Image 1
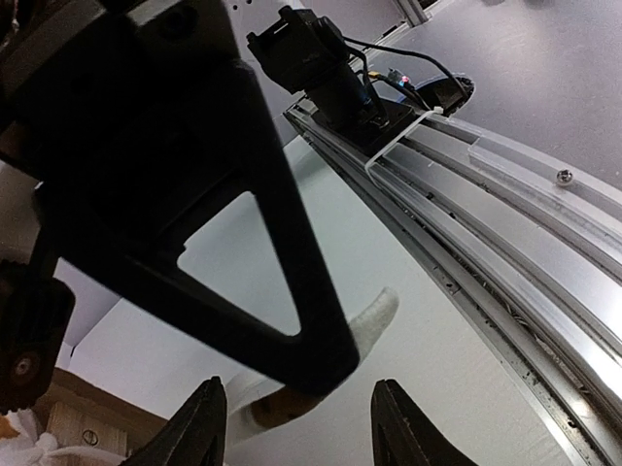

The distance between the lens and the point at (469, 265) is 18.1 cm.
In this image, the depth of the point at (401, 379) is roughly 16.7 cm.
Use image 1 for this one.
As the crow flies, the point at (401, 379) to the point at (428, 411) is 2.6 cm.
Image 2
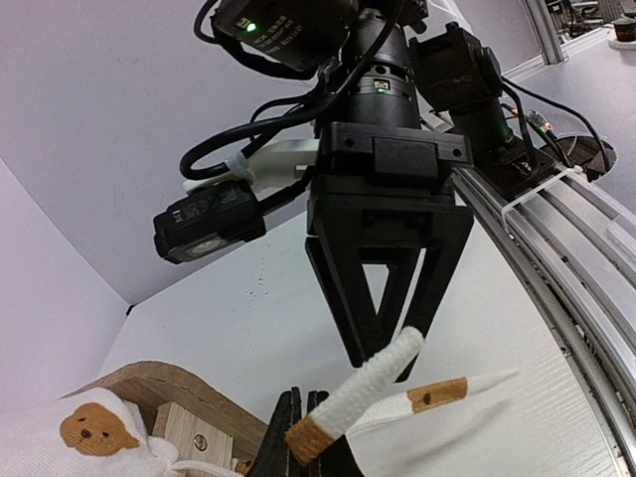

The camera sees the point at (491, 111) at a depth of 31.3 cm.
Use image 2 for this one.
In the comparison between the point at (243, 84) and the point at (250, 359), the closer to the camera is the point at (250, 359).
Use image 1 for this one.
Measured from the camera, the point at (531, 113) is 20.8 cm away.
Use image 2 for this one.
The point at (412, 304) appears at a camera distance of 13.5 cm.
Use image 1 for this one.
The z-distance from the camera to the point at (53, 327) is 8.2 cm.
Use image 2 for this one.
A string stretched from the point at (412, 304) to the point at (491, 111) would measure 28.4 cm.
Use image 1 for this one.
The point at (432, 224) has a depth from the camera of 21.7 cm.
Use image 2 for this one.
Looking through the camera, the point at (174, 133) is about 54.8 cm away.
